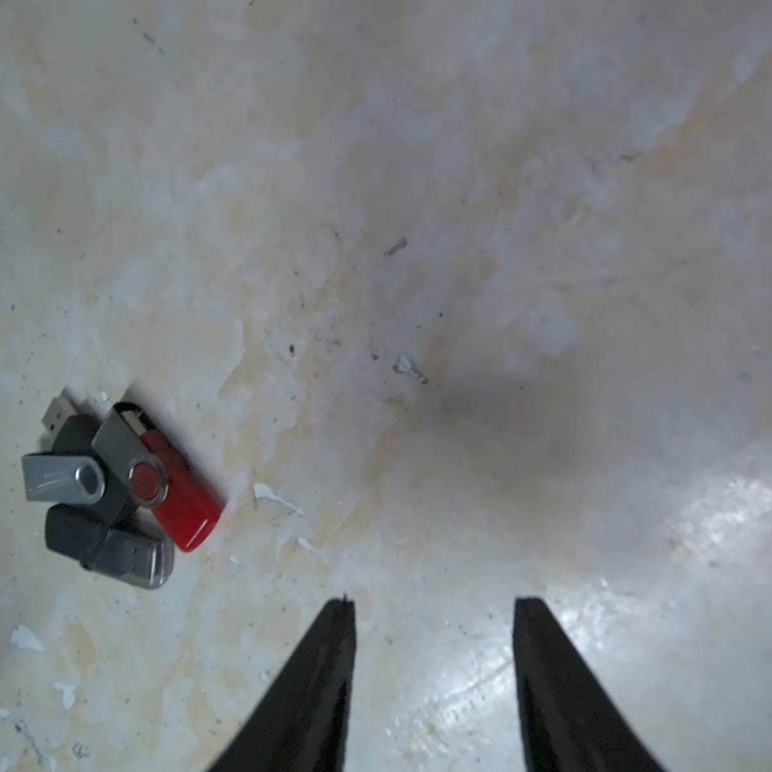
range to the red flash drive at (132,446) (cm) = 15.2
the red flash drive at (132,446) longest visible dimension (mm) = 54
